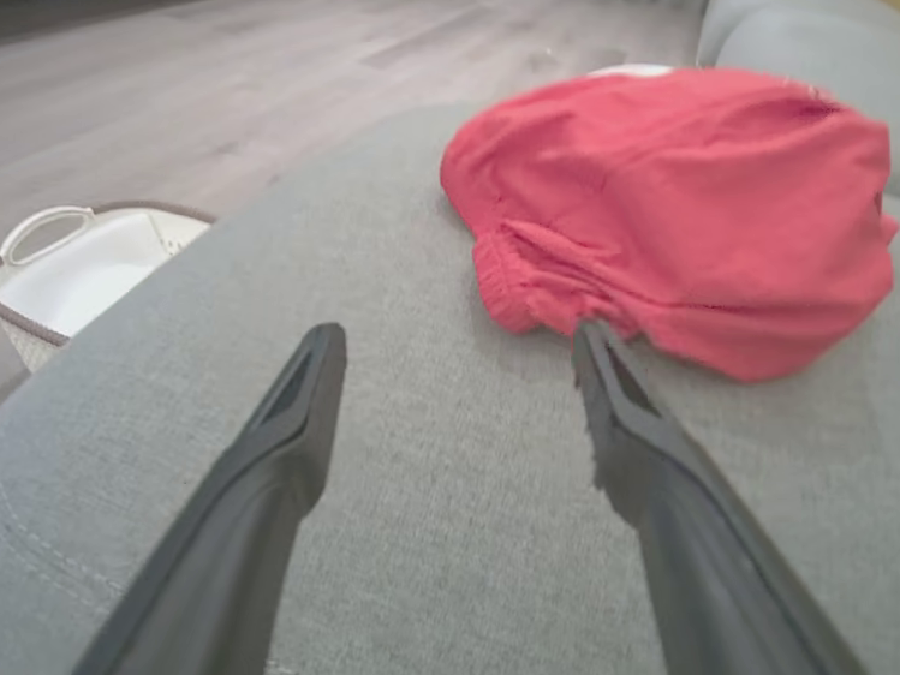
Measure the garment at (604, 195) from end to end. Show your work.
Real span ≈ 21.4 cm
Edge pixels: (443, 161), (889, 256)
Span in the image = √((889 - 443)² + (256 - 161)²) = 456 px
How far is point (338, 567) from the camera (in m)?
0.183
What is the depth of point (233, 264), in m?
0.299
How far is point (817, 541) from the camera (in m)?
0.198
